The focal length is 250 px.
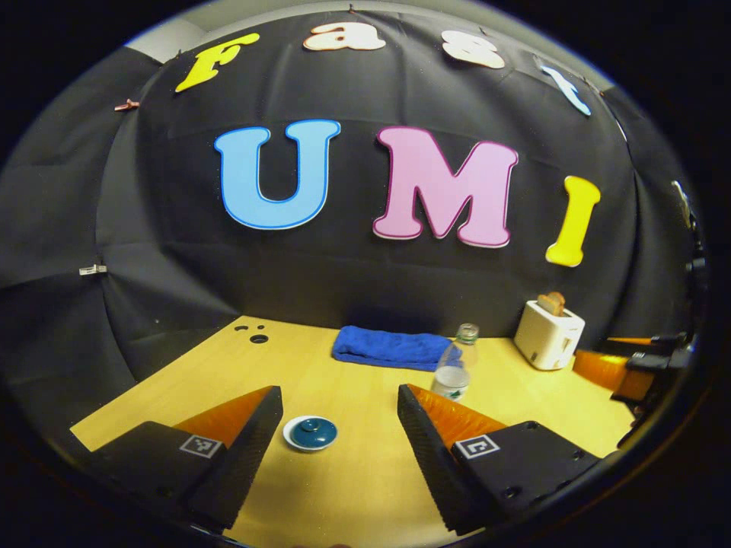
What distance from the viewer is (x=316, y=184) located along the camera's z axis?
0.538 meters

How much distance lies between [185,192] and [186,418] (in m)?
0.682

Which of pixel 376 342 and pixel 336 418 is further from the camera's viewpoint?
pixel 376 342

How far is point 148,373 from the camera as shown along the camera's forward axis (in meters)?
0.544

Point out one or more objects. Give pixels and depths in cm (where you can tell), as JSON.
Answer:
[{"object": "small teacup", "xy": [310, 434], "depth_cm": 26.7}, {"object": "folded blue towel", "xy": [392, 347], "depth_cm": 62.1}, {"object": "clear water bottle", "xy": [453, 374]}, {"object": "wooden table", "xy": [334, 486]}]

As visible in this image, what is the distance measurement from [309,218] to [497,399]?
65.3cm

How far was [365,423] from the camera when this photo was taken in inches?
14.12

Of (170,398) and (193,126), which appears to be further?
(193,126)

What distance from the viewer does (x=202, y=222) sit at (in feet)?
1.891

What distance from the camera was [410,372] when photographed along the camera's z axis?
1.743ft

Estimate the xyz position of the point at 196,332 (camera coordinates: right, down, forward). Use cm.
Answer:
(-61.0, 24.8, 69.7)

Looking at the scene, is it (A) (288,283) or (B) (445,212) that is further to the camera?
(A) (288,283)

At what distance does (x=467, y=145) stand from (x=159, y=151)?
3.055 feet

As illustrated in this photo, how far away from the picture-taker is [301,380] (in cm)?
47.3

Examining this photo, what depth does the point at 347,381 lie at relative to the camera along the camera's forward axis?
0.489 metres

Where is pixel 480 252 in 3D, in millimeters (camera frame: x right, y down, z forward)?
(303, -64, 583)

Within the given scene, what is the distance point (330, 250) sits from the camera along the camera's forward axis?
0.608m

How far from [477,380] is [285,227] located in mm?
639
